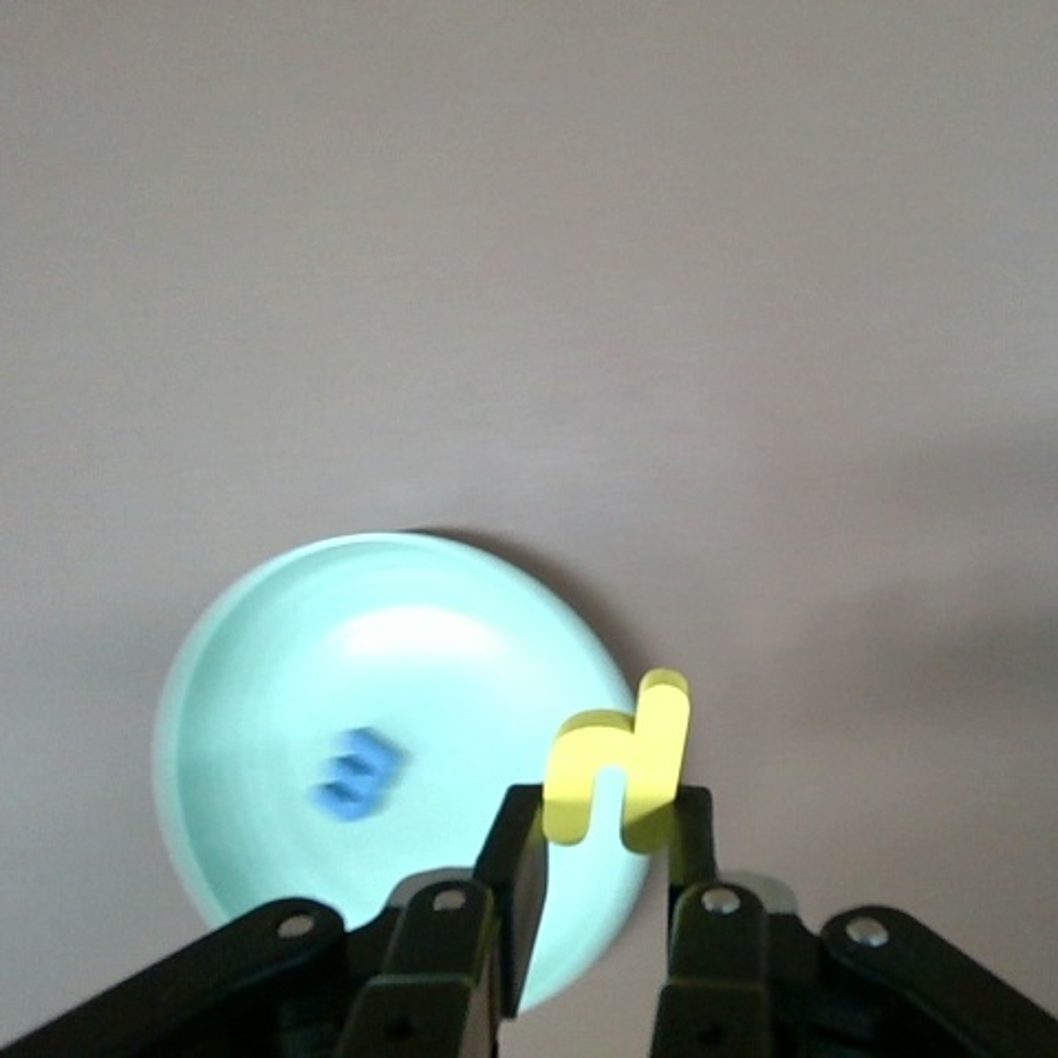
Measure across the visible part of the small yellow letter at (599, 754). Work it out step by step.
True size ≈ 2.2 cm
Endpoints: (555, 746), (678, 768)
Size in the image = sqrt((678 - 555)^2 + (768 - 746)^2) = 125 px
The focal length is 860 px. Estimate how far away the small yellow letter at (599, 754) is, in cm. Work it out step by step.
Distance from the camera = focal length * true size / size in the image = 860 * 2.2 / 125 = 15.1 cm
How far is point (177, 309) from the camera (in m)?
0.36
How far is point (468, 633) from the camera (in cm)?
34.3
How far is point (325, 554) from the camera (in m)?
0.33
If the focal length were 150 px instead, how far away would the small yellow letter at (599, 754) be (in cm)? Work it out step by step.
Distance from the camera = focal length * true size / size in the image = 150 * 2.2 / 125 = 2.6 cm
